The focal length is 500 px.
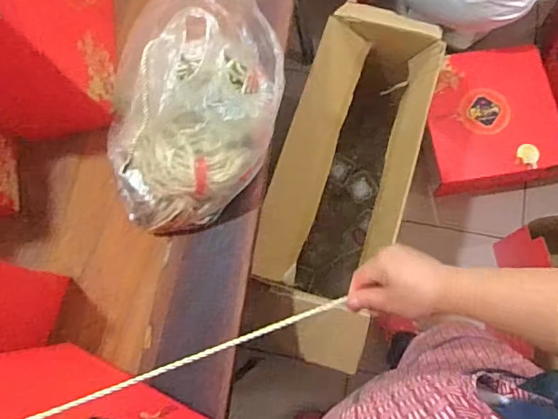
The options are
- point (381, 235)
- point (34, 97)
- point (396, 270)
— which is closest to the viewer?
point (396, 270)

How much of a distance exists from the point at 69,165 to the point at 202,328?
32.9 centimetres

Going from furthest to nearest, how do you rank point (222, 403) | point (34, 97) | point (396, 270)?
point (34, 97), point (222, 403), point (396, 270)

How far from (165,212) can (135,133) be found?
11.5 centimetres

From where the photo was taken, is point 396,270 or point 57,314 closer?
point 396,270

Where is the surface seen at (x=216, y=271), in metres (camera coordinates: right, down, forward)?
(-0.086, 0.084, 0.732)

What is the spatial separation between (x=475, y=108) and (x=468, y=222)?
1.012 ft

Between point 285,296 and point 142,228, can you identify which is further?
point 285,296

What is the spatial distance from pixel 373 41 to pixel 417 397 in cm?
88.9

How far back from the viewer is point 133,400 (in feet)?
2.010

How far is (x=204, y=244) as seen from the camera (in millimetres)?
740

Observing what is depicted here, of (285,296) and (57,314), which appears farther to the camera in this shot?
(285,296)

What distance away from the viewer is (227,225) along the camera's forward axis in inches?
29.23

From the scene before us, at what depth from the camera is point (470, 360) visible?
1.751 ft

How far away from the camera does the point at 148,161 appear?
0.686m

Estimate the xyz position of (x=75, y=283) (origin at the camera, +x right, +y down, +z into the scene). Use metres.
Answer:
(-0.284, 0.101, 0.751)

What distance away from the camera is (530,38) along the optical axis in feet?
4.812

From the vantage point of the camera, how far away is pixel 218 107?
627 millimetres

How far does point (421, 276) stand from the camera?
0.477m

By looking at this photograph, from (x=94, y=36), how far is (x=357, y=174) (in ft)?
2.669

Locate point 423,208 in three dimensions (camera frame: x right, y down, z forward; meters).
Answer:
(0.397, -0.007, 1.323)

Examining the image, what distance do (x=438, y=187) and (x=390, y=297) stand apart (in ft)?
2.923

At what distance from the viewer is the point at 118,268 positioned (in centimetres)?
74.7
